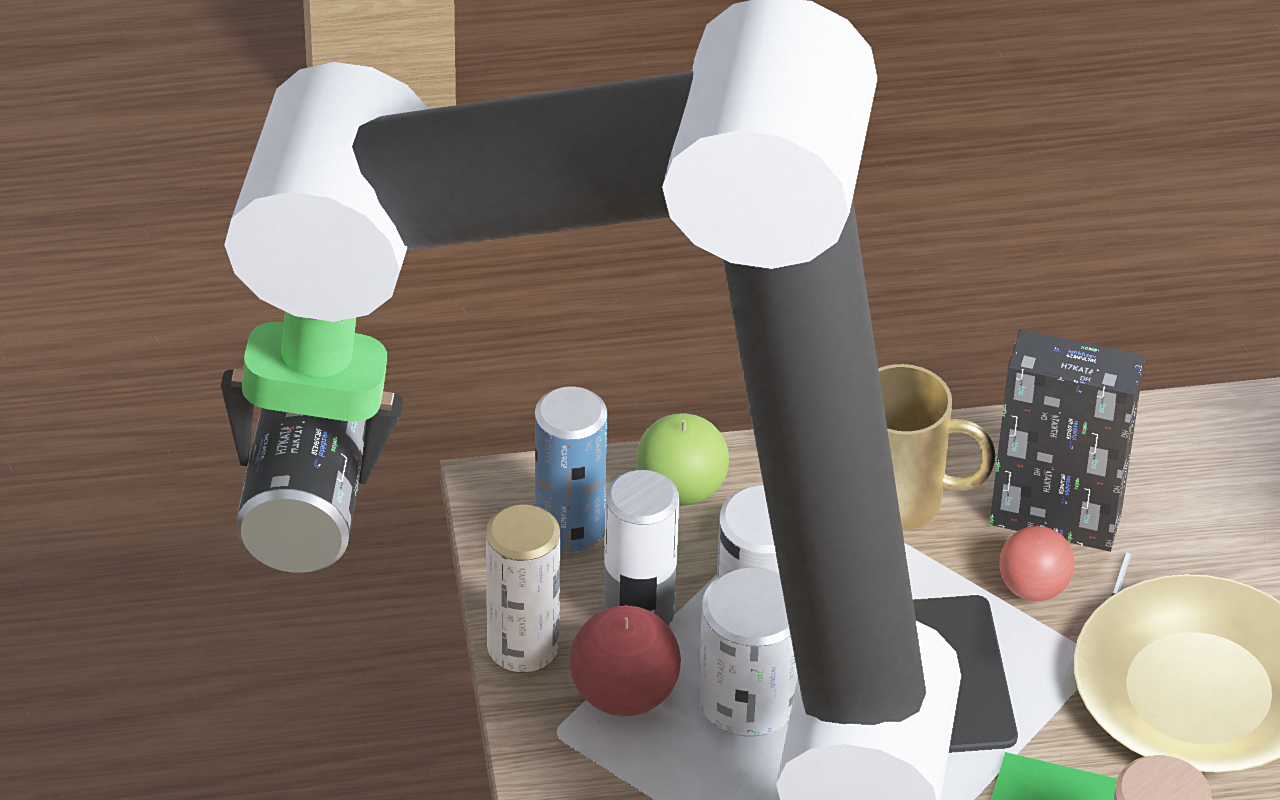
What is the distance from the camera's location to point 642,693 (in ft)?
10.29

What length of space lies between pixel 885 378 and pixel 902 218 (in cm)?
115.5

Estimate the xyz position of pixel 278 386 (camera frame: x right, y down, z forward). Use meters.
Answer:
(-0.230, -0.009, 2.776)

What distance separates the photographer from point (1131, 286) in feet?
14.31

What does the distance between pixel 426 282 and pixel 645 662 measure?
4.179 feet

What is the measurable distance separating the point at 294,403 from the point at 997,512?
71.8cm

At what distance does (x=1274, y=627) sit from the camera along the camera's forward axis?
3230 millimetres

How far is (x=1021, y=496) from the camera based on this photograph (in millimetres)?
3282

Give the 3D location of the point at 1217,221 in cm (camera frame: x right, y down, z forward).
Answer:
(58.7, -18.1, 442.8)

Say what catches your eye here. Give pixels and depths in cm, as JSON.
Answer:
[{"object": "plate", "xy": [1186, 671], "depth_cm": 321.4}]

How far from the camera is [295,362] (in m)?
2.77

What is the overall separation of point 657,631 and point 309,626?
3.109ft

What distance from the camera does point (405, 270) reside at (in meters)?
4.36

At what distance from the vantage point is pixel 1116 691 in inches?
125.77

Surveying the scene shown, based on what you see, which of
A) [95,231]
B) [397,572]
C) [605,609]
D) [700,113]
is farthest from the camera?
[95,231]

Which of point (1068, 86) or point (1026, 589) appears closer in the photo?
point (1026, 589)

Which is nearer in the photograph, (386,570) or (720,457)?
(720,457)

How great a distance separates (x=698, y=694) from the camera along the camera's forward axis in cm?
318.1
